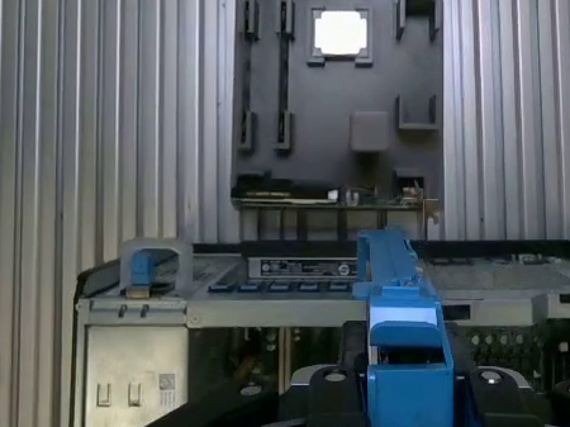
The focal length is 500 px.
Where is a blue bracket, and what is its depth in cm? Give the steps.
Location: (408, 394)
Edges: (369, 340), (445, 331)
Size in the image = √((445 - 369)² + (340 - 331)²) = 77 px
Actual size ≈ 1.9 cm
Distance from the camera = focal length · actual size / size in the image = 500 · 1.9 / 77 = 12.3 cm
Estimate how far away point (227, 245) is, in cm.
48.1
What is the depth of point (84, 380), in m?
0.32
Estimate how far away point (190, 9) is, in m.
0.50
